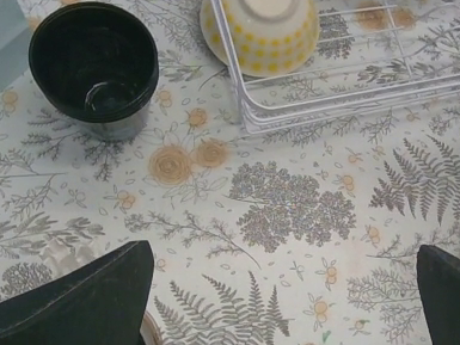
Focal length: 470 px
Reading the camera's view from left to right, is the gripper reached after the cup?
yes
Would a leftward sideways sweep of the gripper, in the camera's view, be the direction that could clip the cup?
yes
